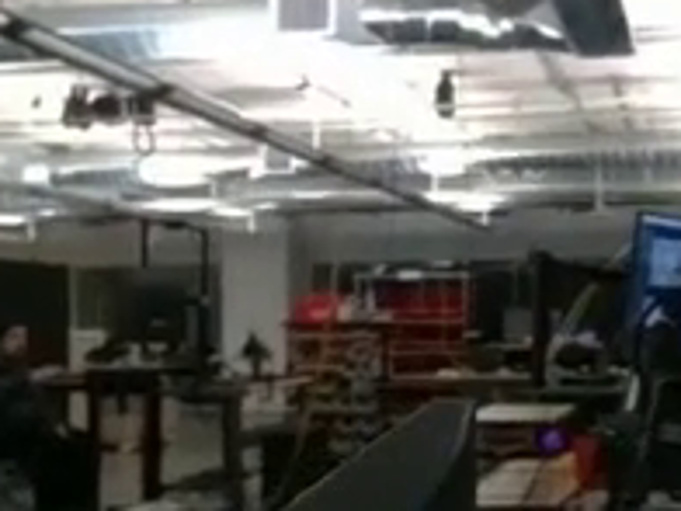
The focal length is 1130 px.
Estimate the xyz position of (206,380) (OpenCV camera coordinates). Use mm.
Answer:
(-574, 569, 5357)

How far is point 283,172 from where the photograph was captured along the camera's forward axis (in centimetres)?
550.8

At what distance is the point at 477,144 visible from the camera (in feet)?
17.41

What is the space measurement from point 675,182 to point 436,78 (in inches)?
48.22

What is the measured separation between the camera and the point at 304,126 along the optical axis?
17.956 feet

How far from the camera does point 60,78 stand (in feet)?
18.28

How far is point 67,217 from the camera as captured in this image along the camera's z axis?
5552 mm

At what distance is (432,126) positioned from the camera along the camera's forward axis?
5.35m

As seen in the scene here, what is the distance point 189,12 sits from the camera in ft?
17.30

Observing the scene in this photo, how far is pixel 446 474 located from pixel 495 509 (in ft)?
6.43

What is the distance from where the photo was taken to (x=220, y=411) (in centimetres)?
535.0

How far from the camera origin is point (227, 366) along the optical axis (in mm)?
5377

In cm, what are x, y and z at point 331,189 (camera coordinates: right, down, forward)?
(-1.6, -31.6, 550.0)

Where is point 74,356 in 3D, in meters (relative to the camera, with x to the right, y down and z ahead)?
(-1.136, 0.447, 5.341)

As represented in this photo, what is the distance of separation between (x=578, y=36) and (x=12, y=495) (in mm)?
3147

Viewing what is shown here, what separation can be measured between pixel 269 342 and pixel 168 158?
0.98m

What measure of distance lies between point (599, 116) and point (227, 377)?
209.6 centimetres

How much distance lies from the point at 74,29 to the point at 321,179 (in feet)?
4.10
